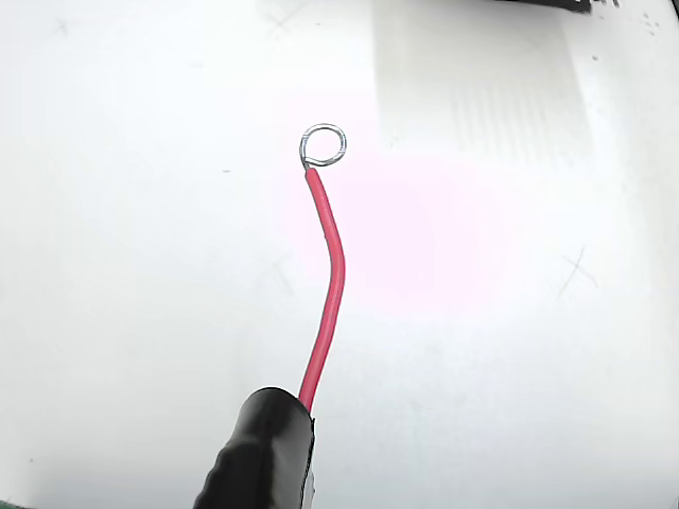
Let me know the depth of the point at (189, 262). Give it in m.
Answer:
Somewhere near 0.254 metres.
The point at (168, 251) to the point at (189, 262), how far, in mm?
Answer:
Somewhere around 9 millimetres.
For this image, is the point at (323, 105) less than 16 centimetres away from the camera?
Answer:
No.
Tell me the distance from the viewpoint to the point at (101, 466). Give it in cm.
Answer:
21.9 centimetres, roughly.
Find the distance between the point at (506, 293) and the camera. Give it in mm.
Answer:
The point at (506, 293) sits about 255 millimetres away.
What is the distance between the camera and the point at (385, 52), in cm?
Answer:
30.1 centimetres.
